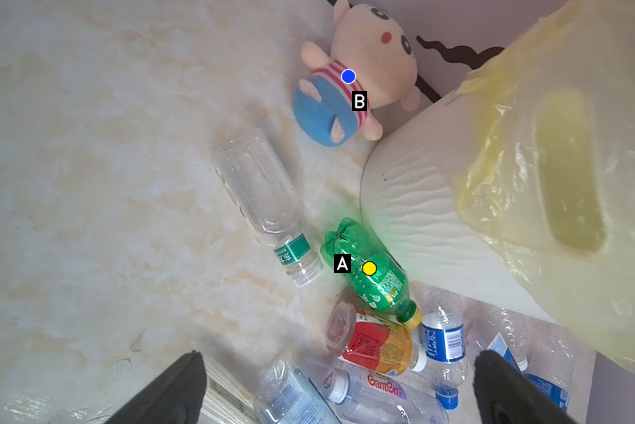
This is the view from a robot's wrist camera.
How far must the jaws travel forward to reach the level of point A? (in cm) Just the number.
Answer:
20.8
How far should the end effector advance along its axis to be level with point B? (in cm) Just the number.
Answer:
29.5
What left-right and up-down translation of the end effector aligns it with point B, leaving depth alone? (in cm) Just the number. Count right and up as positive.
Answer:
[1.7, 6.3]
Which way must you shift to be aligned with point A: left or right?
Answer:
right
